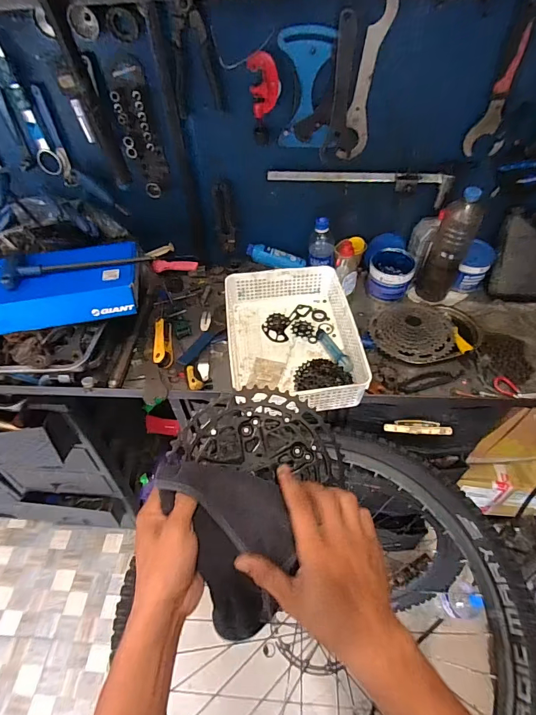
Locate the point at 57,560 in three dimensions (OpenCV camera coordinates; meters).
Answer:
(-0.752, 0.724, 1.410)

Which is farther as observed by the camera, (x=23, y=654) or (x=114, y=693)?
(x=23, y=654)

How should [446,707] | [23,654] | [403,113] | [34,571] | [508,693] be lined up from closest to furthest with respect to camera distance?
[446,707] → [508,693] → [403,113] → [23,654] → [34,571]

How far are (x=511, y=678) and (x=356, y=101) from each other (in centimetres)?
99.5

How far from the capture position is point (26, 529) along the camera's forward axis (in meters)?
1.46

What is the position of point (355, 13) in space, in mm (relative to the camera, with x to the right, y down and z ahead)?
(141, -556, 638)

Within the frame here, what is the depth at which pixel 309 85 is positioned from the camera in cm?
73.2

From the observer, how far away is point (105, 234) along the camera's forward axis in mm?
977

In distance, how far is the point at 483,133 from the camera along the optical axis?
2.537ft

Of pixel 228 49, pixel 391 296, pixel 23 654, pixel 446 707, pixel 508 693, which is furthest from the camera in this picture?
pixel 23 654

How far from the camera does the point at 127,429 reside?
1209mm

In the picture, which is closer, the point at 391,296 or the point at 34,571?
the point at 391,296

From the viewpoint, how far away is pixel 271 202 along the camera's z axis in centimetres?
91.4

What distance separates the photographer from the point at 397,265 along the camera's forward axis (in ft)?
3.08

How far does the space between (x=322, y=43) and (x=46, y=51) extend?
500 millimetres

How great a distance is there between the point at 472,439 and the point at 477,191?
1.773 feet

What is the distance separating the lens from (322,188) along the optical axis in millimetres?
875

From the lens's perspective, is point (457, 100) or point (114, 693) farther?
point (457, 100)

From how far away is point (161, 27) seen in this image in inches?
26.75

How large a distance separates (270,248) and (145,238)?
0.32 meters

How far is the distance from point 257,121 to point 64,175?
17.56 inches

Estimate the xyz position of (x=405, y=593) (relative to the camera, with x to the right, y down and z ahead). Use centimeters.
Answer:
(39.1, 67.0, 112.2)

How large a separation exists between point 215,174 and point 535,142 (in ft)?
2.11
